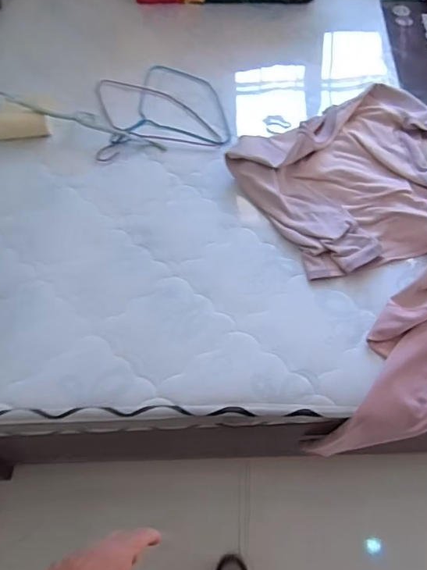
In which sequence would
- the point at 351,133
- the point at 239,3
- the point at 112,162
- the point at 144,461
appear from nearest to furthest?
the point at 351,133, the point at 112,162, the point at 144,461, the point at 239,3

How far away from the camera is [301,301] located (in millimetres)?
872

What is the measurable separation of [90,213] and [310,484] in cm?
81.5

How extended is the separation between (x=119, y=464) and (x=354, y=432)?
69.7 centimetres

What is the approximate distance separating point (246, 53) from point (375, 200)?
70.2 centimetres

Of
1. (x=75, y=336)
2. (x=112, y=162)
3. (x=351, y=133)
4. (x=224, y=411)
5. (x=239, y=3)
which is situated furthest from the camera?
(x=239, y=3)

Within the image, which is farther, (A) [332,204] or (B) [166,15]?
(B) [166,15]

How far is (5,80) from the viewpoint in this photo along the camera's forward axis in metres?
1.280

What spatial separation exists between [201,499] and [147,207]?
0.702 m

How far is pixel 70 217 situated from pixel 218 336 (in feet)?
1.410

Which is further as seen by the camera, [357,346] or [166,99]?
[166,99]

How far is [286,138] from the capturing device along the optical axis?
1043 mm

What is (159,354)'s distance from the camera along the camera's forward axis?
86.4 centimetres

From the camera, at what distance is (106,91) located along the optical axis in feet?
4.143

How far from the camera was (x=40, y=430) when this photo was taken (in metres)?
0.830

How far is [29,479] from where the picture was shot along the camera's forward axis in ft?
4.018

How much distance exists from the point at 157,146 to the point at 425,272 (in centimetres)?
67.5

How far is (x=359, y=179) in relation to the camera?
0.971 metres

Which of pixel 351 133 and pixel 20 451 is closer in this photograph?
pixel 351 133

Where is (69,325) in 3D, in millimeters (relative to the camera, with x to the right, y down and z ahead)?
(-253, 73, 906)

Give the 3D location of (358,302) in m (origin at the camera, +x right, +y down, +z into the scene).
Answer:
(0.274, 0.033, 0.857)

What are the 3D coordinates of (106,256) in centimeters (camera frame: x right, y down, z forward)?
(-20.6, -5.8, 99.0)

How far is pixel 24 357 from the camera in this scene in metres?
0.885
